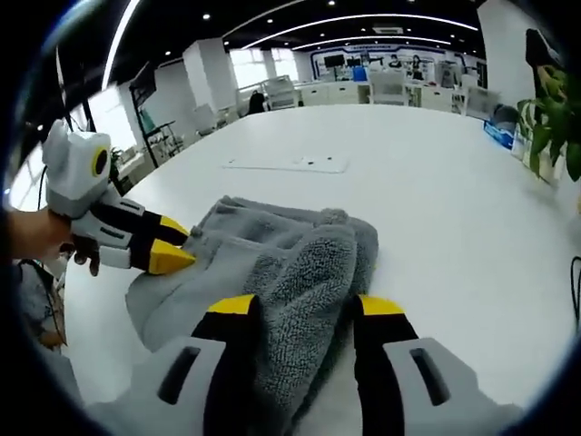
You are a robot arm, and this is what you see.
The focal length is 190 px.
What's the z-distance of the spot at pixel (x=268, y=144) from the camera? Measure in m. A rough figure will do.
0.44
What's the z-distance of the spot at pixel (x=401, y=186) from the camera? Measure in m. A rough figure will do.
0.22
What's the z-distance of the spot at pixel (x=266, y=363) from the camera? Measure in m. A rough figure will do.
0.08
